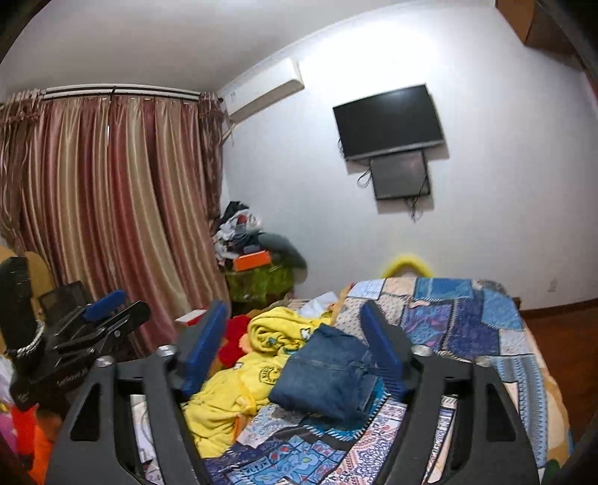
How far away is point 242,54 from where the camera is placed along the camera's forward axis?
153.7 cm

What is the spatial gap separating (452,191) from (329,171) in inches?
36.88

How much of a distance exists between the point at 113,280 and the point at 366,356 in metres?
1.72

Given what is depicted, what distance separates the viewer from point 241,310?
1.97 meters

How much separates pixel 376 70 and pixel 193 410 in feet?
6.98

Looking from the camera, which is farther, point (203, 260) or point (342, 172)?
point (203, 260)

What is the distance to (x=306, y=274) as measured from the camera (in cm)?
203.6

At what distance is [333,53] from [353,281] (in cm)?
193.4

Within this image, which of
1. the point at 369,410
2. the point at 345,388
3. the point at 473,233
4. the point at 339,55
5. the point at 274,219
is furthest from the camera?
the point at 274,219

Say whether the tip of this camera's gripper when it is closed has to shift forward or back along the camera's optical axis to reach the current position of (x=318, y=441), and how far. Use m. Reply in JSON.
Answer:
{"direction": "forward", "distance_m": 0.220}

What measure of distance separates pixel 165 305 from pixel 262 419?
4.786 feet

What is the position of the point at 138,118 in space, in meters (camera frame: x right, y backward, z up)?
(-1.342, -1.460, 1.134)

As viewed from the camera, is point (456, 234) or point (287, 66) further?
point (287, 66)

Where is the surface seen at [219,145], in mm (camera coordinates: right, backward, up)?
(-758, -2193, 1077)

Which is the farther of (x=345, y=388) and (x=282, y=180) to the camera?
(x=282, y=180)

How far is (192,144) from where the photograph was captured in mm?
1974

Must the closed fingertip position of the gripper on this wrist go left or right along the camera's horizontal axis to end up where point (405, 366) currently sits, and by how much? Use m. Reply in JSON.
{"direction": "right", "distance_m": 0.041}

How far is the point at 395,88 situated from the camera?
4.037ft

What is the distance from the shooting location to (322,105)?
1584 mm

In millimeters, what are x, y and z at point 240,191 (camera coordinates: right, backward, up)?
(-519, -2279, 571)

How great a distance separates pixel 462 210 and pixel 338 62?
146.6 cm

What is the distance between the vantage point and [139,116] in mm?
1472

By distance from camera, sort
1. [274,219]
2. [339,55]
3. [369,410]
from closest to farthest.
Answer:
[369,410]
[339,55]
[274,219]

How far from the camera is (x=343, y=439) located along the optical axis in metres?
0.33

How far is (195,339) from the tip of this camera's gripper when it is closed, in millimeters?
61

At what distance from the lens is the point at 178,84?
66.80 inches

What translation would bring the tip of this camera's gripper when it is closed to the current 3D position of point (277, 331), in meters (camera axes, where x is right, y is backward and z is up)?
(-0.045, -0.581, -0.238)
